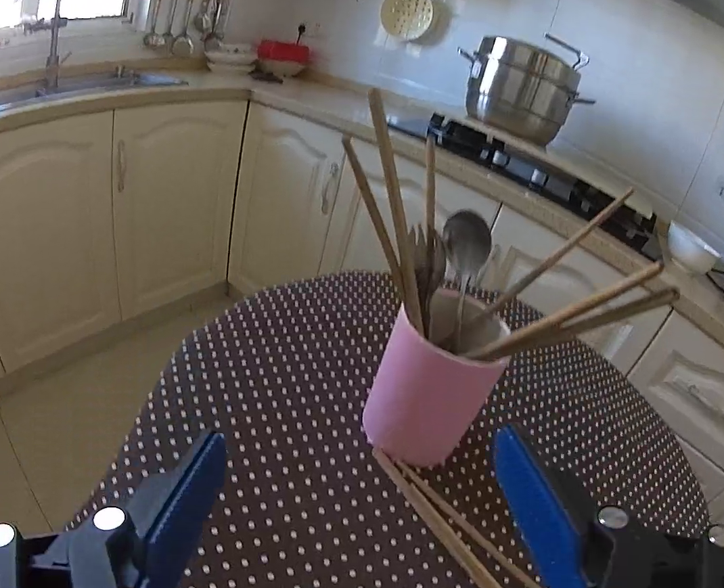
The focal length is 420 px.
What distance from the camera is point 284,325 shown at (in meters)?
0.391

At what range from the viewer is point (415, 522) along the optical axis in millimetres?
250

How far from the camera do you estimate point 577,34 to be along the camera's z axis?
1000mm

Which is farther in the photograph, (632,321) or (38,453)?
(38,453)

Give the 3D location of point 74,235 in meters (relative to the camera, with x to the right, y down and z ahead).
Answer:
(-0.748, -0.168, 0.892)

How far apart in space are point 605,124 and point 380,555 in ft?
4.309

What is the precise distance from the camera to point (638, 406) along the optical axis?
1.395 feet

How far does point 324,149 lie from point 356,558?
980 mm

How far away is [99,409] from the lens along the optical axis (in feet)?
3.148

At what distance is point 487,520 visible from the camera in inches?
10.27

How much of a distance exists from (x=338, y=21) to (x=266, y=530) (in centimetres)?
183.3

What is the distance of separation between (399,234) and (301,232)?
38.09 inches

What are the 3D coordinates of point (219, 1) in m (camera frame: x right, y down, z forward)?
(-0.575, -1.220, 1.331)

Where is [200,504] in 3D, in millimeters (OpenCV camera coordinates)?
(-39, 50, 86)

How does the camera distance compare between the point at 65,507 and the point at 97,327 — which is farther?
the point at 97,327

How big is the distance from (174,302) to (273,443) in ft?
3.911

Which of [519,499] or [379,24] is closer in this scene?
[519,499]

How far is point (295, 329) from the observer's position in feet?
1.282

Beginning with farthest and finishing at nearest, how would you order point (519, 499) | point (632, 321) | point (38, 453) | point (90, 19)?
point (90, 19), point (38, 453), point (632, 321), point (519, 499)

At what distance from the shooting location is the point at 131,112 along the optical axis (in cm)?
85.8

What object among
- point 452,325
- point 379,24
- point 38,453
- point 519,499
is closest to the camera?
point 519,499

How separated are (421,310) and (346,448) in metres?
0.115

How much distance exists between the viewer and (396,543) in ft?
0.771
